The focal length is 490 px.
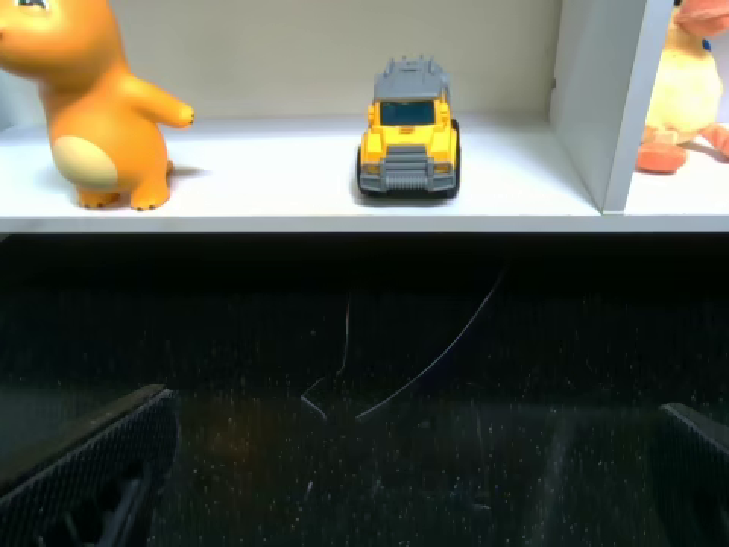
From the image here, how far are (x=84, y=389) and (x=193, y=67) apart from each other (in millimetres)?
295

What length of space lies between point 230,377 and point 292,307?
77 mm

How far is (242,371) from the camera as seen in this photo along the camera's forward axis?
0.326m

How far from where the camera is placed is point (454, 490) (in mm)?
243

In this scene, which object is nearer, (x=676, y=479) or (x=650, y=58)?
(x=676, y=479)

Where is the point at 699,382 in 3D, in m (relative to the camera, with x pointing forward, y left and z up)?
(0.284, -0.201, -0.065)

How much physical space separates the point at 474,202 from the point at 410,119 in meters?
0.064

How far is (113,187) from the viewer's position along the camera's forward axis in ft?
1.021

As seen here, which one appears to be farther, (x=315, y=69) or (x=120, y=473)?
(x=315, y=69)

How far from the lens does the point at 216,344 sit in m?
0.352

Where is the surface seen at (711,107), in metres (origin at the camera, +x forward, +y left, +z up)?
(0.315, -0.231, 0.111)

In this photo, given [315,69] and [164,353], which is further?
[315,69]

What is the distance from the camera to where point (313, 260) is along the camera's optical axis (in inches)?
17.04

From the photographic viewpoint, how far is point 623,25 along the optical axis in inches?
9.81

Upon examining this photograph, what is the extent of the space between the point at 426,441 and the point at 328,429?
0.056 m

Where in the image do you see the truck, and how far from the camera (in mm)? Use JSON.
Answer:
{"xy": [409, 128], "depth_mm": 280}

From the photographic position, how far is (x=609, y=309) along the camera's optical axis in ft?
1.137

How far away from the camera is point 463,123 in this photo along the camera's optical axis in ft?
1.381
